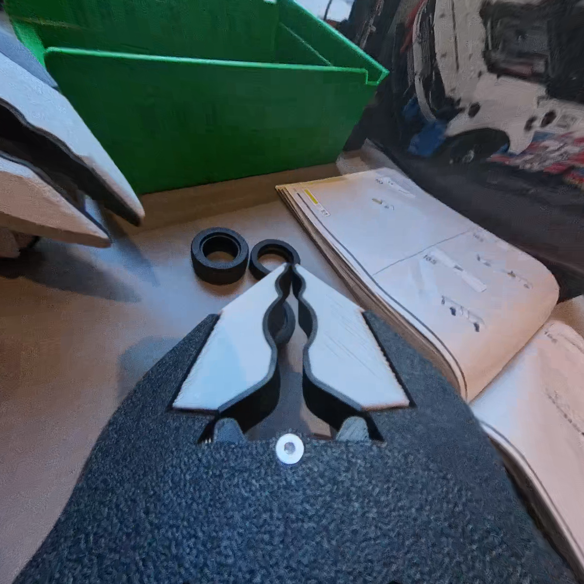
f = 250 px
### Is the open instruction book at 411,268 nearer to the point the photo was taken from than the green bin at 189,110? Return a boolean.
false

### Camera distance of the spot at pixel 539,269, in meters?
0.250 meters

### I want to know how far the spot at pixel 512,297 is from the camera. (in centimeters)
21.8 centimeters

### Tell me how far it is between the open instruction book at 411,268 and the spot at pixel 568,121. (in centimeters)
20.2 centimeters

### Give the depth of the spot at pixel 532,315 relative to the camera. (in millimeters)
221 millimeters

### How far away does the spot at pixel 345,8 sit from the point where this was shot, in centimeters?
51.8 centimeters

